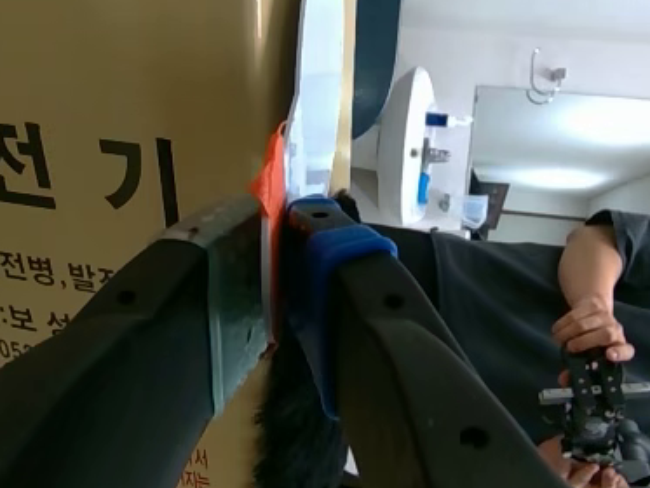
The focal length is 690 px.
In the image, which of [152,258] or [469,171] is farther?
[469,171]

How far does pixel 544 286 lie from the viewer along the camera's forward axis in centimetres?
110.5

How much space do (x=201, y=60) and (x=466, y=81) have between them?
8.486 ft

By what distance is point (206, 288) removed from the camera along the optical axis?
98 millimetres

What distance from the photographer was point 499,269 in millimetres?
1141

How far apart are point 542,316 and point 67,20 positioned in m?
1.058

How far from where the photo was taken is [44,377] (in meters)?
0.072

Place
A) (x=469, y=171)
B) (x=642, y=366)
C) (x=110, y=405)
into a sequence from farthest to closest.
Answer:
(x=469, y=171) > (x=642, y=366) > (x=110, y=405)

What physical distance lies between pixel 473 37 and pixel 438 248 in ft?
5.378

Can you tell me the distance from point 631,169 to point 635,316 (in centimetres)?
184.9

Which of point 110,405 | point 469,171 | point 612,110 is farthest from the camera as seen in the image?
point 469,171

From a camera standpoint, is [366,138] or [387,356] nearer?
[387,356]

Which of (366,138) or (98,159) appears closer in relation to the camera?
(98,159)

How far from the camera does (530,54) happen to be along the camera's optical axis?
251.8 centimetres

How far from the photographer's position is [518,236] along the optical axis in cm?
289.4

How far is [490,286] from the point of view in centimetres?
113.2

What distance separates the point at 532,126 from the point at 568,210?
426 mm

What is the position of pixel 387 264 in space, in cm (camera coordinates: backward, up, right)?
(-10.0, -0.3, 0.9)

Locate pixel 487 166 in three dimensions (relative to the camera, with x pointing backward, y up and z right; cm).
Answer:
(-285.2, 32.9, 68.5)

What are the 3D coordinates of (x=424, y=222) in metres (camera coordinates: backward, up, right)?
(-2.581, 0.085, 0.377)

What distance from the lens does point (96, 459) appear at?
0.074m

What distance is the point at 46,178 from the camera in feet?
0.476

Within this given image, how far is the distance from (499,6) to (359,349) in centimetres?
247.0
